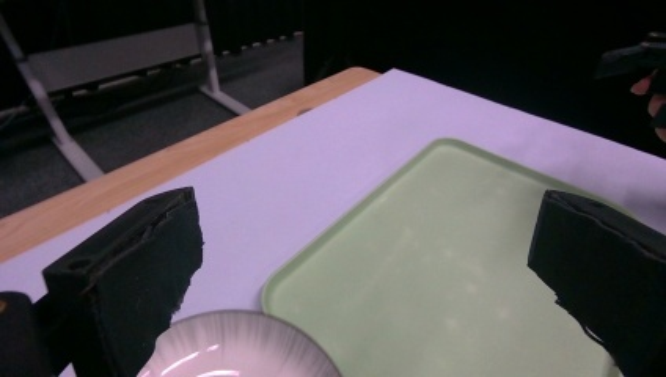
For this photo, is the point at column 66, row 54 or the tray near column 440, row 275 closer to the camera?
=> The tray near column 440, row 275.
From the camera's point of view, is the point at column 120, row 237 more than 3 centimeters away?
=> Yep.
